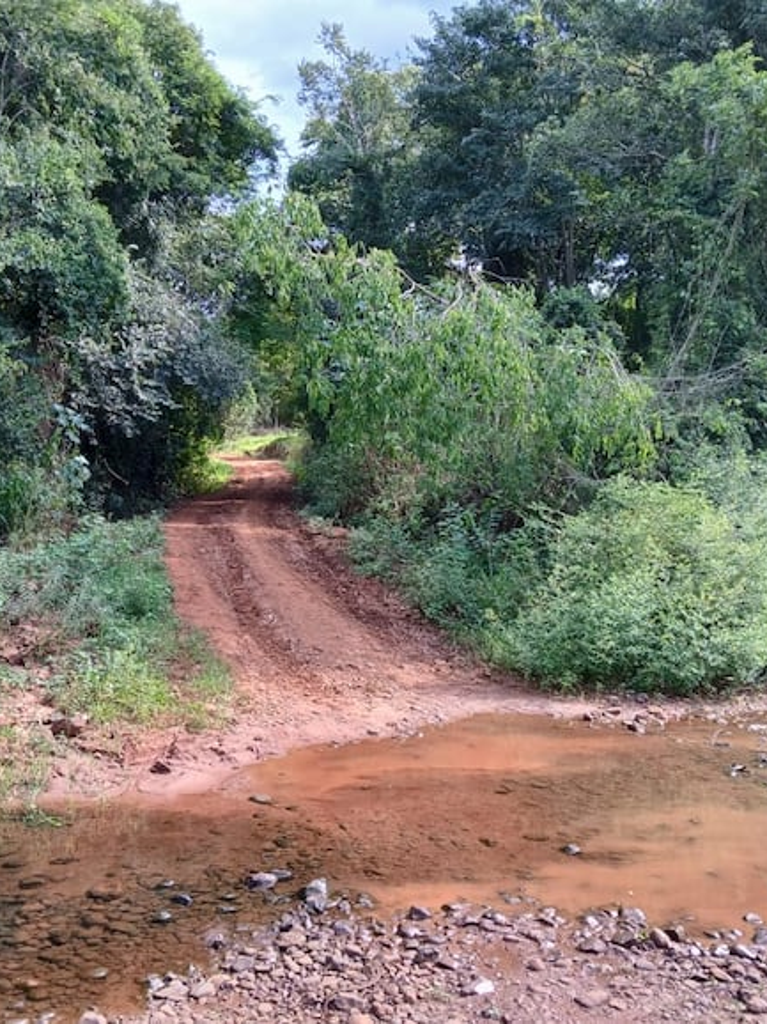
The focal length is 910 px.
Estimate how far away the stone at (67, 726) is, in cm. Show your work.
Opposite edges: (48, 723), (87, 726)
True size ≈ 30.4 cm
Size in the image = √((87 - 48)² + (726 - 723)²) = 39 px
Distance from the camera = focal length · true size / size in the image = 910 · 30.4 / 39 = 709.3 cm
